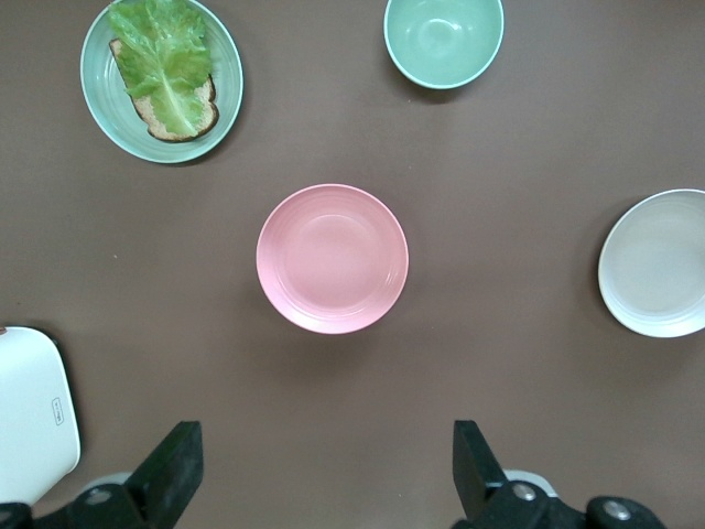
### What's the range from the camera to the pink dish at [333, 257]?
57.7cm.

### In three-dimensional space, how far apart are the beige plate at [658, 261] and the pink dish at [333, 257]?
43.3cm.

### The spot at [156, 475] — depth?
11.6cm.

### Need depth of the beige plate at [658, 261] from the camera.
56.3cm.

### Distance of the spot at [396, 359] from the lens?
60.4cm.

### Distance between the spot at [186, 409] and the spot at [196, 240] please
25.2cm.

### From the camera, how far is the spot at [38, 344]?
57.5cm.

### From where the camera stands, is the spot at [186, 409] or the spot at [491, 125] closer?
The spot at [491, 125].

